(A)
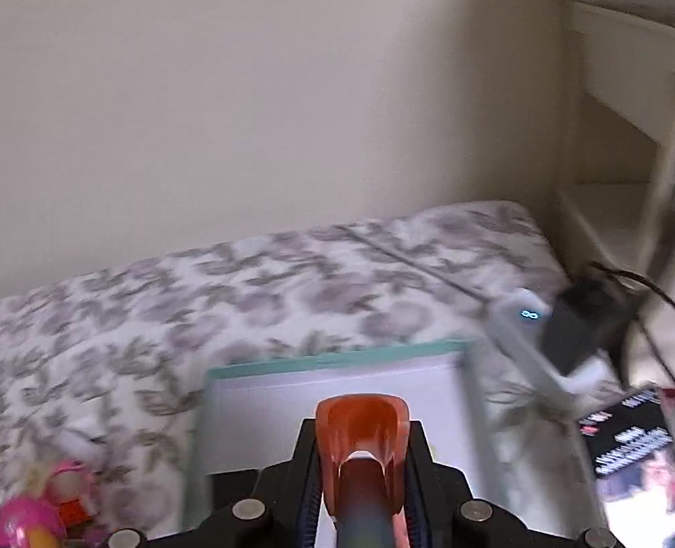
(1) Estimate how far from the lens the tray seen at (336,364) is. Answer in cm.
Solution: 34.3 cm
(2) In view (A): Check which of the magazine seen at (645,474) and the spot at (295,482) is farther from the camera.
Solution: the magazine seen at (645,474)
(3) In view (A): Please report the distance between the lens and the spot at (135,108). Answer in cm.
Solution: 45.3 cm
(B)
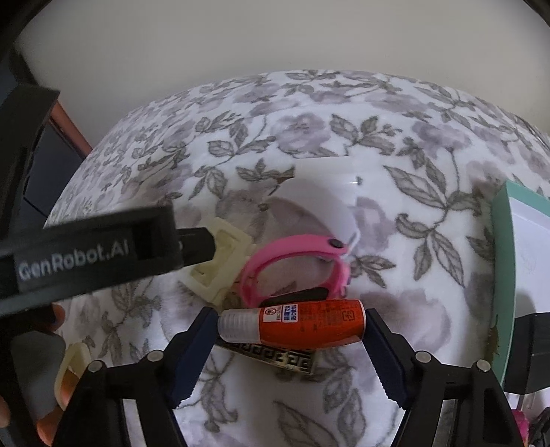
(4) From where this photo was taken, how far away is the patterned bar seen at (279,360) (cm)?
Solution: 10.9 cm
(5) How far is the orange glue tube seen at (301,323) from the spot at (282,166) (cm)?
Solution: 14.7 cm
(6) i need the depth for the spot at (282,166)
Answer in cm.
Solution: 20.8 cm
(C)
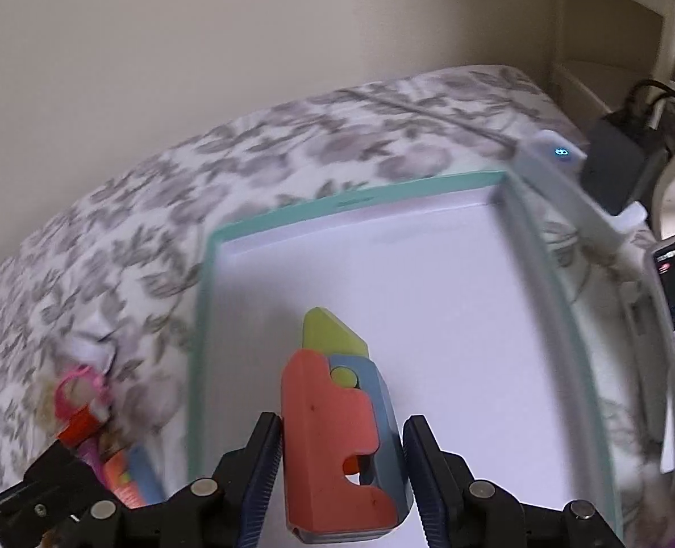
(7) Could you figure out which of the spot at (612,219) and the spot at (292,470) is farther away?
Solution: the spot at (612,219)
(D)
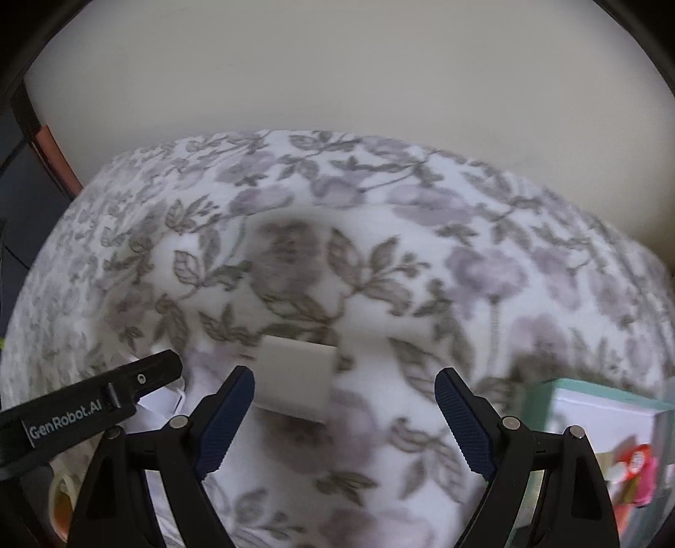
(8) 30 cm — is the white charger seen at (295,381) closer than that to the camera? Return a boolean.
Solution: true
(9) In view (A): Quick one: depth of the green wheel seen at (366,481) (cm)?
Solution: 9.4 cm
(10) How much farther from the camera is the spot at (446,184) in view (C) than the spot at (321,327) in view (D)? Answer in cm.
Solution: 7.4 cm
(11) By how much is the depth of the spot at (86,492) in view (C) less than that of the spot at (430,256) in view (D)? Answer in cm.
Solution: 8.6 cm
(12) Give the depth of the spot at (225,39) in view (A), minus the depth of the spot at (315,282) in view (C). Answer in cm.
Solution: 16.9 cm
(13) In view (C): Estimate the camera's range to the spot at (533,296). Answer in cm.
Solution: 20.1 cm
